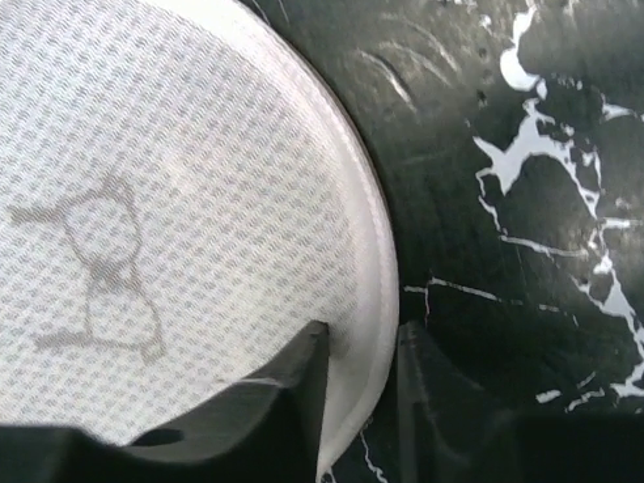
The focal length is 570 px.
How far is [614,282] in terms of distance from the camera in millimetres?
130

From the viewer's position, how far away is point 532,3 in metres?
0.123

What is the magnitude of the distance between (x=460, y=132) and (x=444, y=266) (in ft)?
0.110

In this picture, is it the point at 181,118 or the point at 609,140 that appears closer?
the point at 609,140

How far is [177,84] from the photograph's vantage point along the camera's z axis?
15.1 centimetres

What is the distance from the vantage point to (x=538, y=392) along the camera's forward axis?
143 mm

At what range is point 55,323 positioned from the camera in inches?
6.89

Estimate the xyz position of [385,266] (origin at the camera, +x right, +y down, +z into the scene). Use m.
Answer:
(0.016, 0.006, 0.144)

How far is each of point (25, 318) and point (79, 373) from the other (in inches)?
0.87

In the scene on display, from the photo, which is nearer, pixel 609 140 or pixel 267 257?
pixel 609 140

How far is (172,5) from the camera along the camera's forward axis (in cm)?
14.5

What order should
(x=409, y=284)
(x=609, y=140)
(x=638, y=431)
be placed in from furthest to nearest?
(x=409, y=284) > (x=609, y=140) > (x=638, y=431)

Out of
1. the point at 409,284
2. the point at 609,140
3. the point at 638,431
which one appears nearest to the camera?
the point at 638,431

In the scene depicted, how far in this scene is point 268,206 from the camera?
0.496 feet

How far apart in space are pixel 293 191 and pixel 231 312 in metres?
0.040

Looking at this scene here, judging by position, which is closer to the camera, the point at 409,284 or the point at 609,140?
the point at 609,140

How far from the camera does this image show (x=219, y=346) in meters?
0.168

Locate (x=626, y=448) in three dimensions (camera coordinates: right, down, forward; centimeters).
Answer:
(1.8, 1.2, 3.0)

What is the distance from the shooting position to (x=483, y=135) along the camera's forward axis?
13.2cm

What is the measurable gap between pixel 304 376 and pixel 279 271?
0.173ft

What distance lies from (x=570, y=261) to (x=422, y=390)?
6.3cm

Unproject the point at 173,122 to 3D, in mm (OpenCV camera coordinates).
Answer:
(-38, -31, 154)
